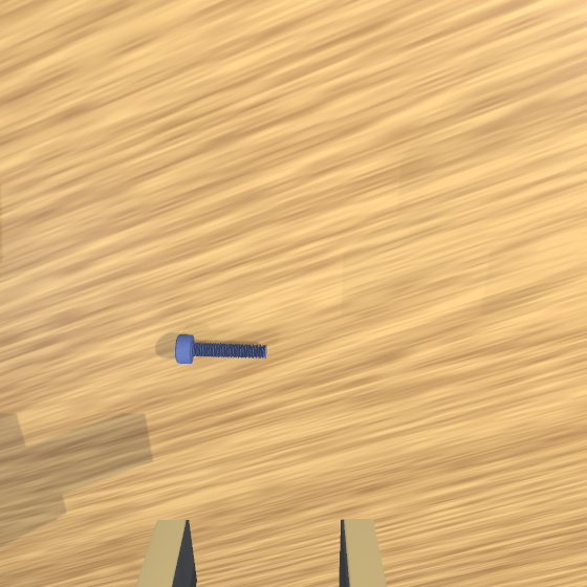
Question: Relative to the gripper's current aim, how far over and up or down is the bolt? (in centimetres)
Answer: 2.3 cm to the left, then 1.3 cm up

Question: The distance from the gripper fingertips to pixel [493, 376] is what? (in centimetres)
Answer: 10.3 cm

Question: As the gripper's camera sees it, which way, up or down, to aim at pixel [383, 125]?
Answer: Up

